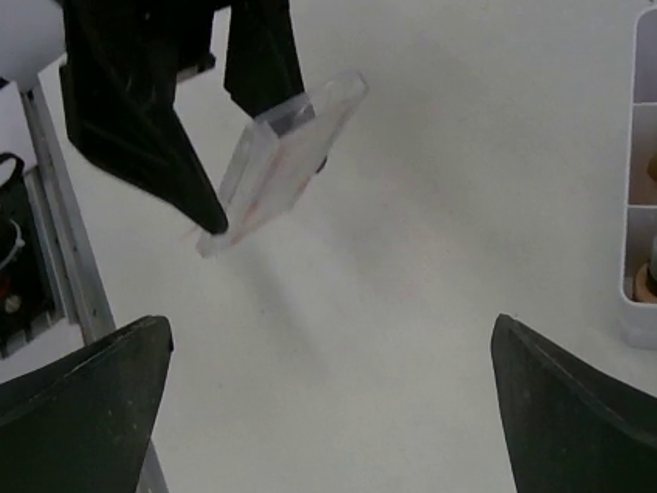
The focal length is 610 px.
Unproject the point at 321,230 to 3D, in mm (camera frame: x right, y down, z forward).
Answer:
(-5, -13, 508)

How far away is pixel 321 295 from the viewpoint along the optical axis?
1.566 ft

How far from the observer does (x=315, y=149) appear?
0.907ft

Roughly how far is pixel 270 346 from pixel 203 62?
8.89 inches

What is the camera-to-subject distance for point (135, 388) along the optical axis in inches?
5.02

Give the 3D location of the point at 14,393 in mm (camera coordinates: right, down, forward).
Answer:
(-49, 23, 95)

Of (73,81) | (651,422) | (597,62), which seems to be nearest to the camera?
(651,422)

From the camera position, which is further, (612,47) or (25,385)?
(612,47)

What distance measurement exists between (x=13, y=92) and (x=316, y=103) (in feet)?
2.35

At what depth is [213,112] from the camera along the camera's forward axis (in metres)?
0.64

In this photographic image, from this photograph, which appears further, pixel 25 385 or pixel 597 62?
pixel 597 62

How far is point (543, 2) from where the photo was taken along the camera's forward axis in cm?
53.1

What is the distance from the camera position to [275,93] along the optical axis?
316mm

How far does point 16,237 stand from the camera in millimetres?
634

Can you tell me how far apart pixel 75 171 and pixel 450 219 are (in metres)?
0.44

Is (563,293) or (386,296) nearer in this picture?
(563,293)

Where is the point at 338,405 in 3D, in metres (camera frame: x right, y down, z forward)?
(0.007, 0.112, 0.427)

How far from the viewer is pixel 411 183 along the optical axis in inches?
19.45

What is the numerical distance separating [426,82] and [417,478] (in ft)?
1.10

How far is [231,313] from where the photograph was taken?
1.651 ft

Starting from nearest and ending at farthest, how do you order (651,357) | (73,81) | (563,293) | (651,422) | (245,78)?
(651,422)
(73,81)
(245,78)
(651,357)
(563,293)

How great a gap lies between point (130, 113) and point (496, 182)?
29.0cm

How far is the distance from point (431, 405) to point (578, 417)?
12.60 inches
